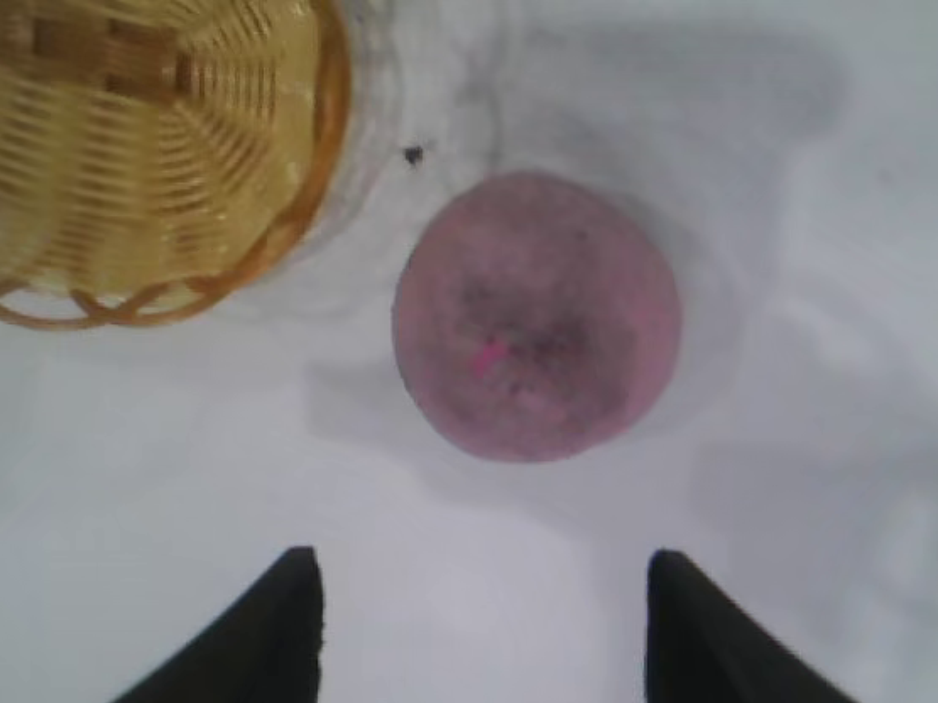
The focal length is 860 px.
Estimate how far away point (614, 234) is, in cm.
18.4
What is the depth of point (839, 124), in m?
0.20
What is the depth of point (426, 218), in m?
0.22
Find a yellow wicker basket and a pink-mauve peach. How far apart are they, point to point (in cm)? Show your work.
Yellow wicker basket: pixel (142, 147), depth: about 21.4 cm
Pink-mauve peach: pixel (538, 316), depth: about 16.8 cm
Gap across the image: about 10.5 cm
Depth gap = 21.4 - 16.8 = 4.6 cm
Total distance = sqrt(gap across the image^2 + depth gap^2) = sqrt(10.5^2 + 4.6^2) = 11.5 cm
